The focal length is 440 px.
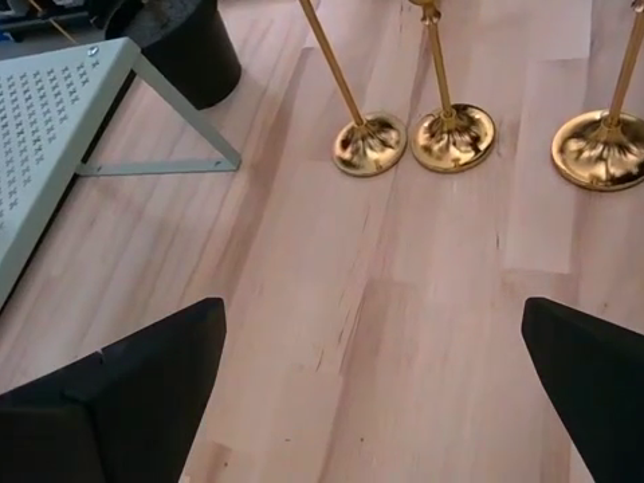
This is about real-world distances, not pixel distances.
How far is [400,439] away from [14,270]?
24.5 centimetres

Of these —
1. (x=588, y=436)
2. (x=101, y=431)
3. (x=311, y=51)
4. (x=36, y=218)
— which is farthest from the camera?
(x=311, y=51)

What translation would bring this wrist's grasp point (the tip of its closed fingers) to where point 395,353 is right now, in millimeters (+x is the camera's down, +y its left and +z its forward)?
(55, -35, 181)

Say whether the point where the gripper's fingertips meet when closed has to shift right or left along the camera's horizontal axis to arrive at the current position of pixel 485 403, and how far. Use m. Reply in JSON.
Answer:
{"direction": "right", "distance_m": 0.084}

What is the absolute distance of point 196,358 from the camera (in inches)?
3.54

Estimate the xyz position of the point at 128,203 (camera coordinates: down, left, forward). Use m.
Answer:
(-0.041, 0.206, 0.469)

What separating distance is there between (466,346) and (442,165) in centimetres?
14.1

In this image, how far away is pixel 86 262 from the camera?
450mm

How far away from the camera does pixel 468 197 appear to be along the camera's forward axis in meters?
0.322

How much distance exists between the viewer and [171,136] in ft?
1.627

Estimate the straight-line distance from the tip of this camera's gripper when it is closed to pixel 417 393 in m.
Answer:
0.187

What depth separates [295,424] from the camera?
293mm

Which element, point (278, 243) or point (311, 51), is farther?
point (311, 51)

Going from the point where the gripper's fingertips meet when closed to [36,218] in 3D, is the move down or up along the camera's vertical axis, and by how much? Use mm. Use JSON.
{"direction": "up", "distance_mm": 34}

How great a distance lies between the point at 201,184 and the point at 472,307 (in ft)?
0.945

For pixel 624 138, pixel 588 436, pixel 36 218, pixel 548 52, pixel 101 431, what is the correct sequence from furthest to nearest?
1. pixel 548 52
2. pixel 624 138
3. pixel 36 218
4. pixel 588 436
5. pixel 101 431

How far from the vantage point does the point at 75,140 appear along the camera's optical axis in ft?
0.901

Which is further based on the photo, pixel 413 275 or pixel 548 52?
pixel 548 52

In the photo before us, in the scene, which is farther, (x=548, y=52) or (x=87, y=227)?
(x=87, y=227)

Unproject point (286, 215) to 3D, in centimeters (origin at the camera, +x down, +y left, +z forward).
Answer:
(-2.3, 3.1, 38.0)

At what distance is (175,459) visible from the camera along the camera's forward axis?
8.3 cm

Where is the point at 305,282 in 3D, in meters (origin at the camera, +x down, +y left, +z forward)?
(0.032, 0.013, 0.342)

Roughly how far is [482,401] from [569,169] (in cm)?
17.0

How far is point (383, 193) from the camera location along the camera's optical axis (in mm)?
353

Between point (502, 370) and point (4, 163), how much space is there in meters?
0.344

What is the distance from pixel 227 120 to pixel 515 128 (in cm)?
29.1

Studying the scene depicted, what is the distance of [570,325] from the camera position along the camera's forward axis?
0.285 ft
